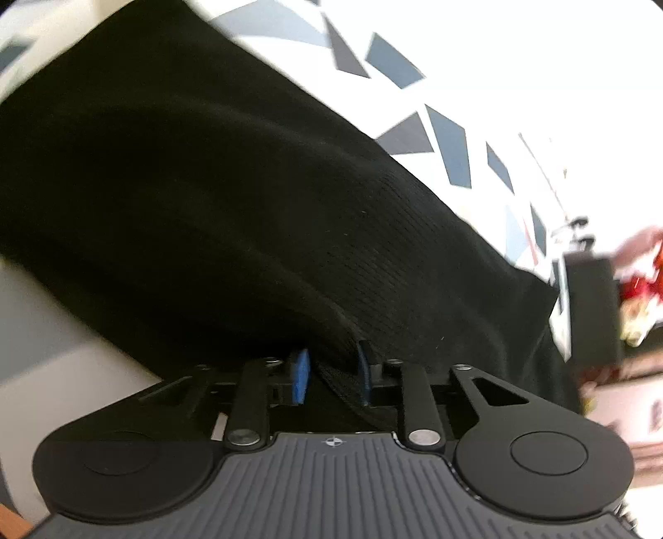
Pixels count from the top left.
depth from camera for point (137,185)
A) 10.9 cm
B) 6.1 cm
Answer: A
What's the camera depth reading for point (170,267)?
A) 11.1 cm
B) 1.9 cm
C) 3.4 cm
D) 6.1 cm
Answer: A
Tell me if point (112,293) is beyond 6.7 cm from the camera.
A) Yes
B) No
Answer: A
